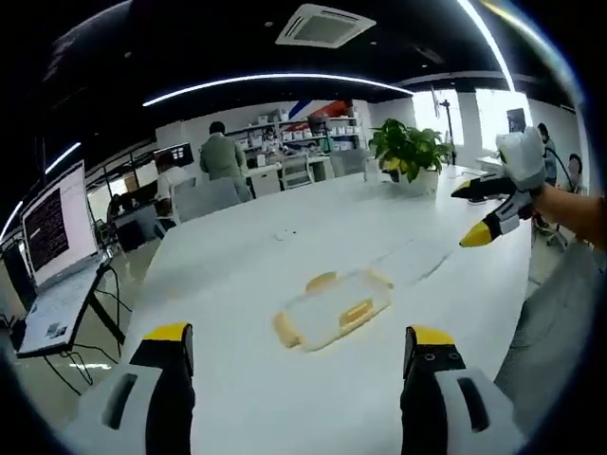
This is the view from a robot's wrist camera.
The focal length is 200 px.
[request] So is the white tabletop at [237, 256] further from the camera than 0.95m, would you say?
[reply] No.
[request] How far is the point at [411, 276] from where the picture was taken? A rough figure will do.
[reply] 0.3m.
[request] what is distance between the white tabletop at [237, 256] and the point at [359, 108]
A rough figure will do.
[reply] 7.3m.
[request] In this picture, how far from the camera is the point at [395, 85]? A rough figure will do.
[reply] 4.2m.
